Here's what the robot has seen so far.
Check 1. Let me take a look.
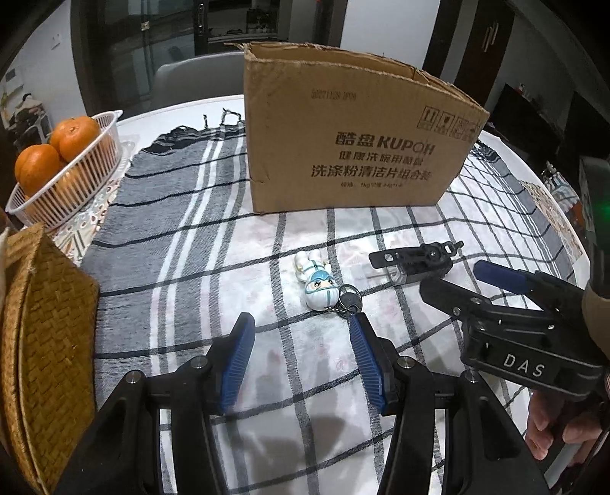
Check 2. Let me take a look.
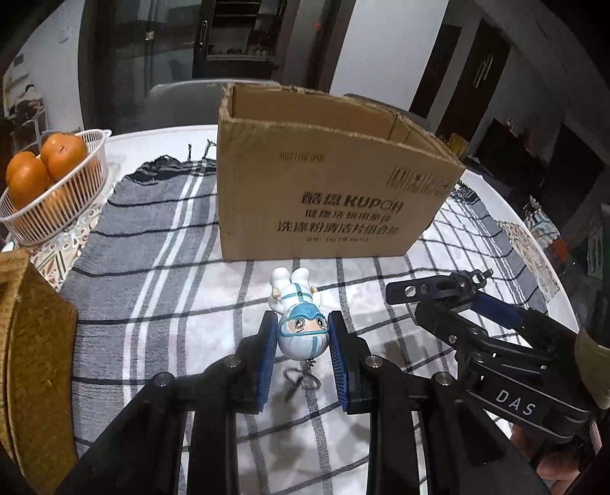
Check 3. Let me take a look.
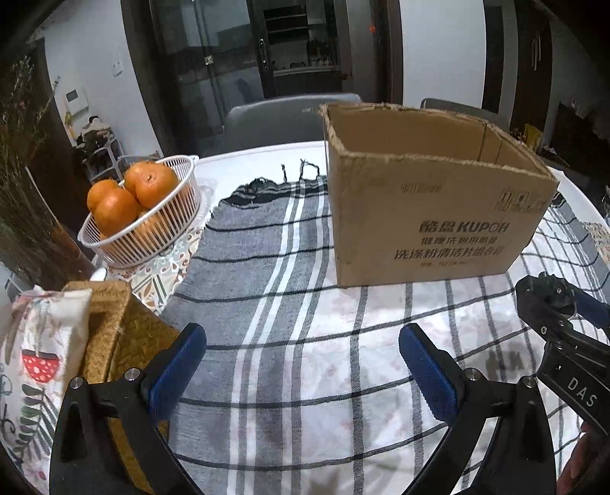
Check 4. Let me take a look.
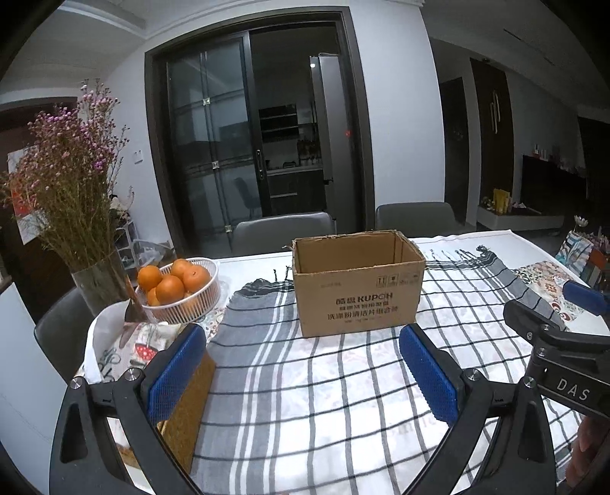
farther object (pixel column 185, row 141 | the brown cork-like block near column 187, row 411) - Pixel column 185, row 141.
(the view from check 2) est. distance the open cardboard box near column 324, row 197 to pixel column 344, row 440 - 20 cm.
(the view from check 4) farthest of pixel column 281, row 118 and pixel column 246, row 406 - Pixel column 281, row 118.
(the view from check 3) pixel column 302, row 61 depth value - 240 cm.
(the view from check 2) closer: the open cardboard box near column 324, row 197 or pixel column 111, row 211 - The open cardboard box near column 324, row 197.
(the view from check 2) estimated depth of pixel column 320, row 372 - 18 cm.
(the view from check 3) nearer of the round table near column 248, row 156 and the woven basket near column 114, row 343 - The woven basket.
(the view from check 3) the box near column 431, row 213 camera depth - 16 cm.
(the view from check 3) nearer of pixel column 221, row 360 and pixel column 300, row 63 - Pixel column 221, row 360.
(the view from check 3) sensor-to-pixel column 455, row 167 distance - 12 cm.
